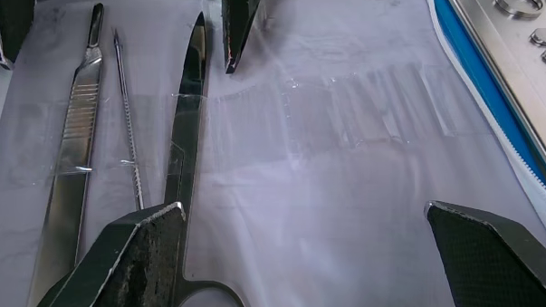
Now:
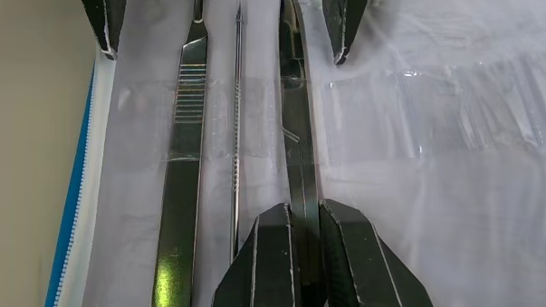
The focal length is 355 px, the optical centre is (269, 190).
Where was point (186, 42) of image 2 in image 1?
[79, 65]
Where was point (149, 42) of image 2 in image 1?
[43, 66]
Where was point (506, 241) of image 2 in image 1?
[377, 229]
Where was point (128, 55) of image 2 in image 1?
[20, 79]
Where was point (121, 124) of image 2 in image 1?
[10, 143]
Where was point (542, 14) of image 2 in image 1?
[409, 32]
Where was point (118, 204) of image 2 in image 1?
[3, 220]
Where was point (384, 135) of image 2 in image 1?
[265, 141]
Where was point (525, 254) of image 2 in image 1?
[394, 239]
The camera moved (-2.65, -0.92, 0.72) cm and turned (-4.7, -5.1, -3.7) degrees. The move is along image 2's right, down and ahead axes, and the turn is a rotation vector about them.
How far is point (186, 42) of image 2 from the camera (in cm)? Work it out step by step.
Same point in image 1: (79, 65)
Lens distortion: small
Without the rotation = (79, 65) rotated by (4.7, 5.1, 3.7) degrees = (121, 26)
Disparity in x = 121 - 186 = -65 px
Pixels from centre = 121 - 269 = -148 px
Depth = (focal length · move right - pixels from centre · move ahead) / disparity = (355 · (-2.65) - (-148) · 0.72) / (-65) = (-940.75 - (-106.56)) / (-65) = -834.19 / (-65) = 12.8 cm
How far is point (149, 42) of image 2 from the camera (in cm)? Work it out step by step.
Same point in image 1: (43, 66)
Lens distortion: small
Without the rotation = (43, 66) rotated by (4.7, 5.1, 3.7) degrees = (88, 26)
Disparity in x = 88 - 149 = -61 px
Pixels from centre = 88 - 269 = -181 px
Depth = (focal length · move right - pixels from centre · move ahead) / disparity = (355 · (-2.65) - (-181) · 0.72) / (-61) = (-940.75 - (-130.32)) / (-61) = -810.43 / (-61) = 13.3 cm
